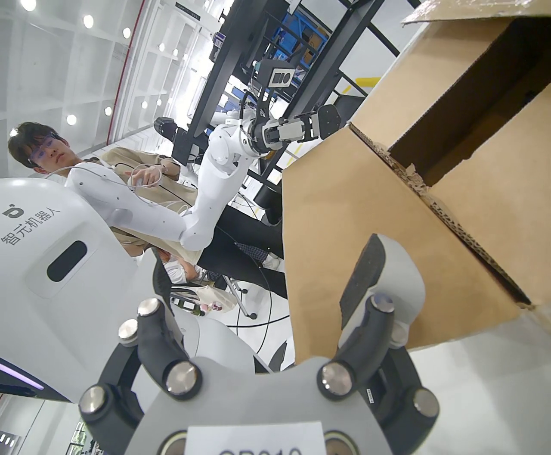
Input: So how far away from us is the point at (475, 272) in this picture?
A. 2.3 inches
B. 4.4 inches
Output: B. 4.4 inches
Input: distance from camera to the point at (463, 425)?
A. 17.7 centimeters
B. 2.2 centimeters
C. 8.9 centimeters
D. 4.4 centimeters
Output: A. 17.7 centimeters
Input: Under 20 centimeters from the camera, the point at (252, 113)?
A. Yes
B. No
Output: B. No
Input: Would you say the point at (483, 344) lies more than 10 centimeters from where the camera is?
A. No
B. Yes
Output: B. Yes
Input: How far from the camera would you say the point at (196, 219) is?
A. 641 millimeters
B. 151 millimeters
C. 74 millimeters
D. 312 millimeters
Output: A. 641 millimeters
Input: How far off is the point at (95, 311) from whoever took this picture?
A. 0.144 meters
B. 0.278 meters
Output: B. 0.278 meters
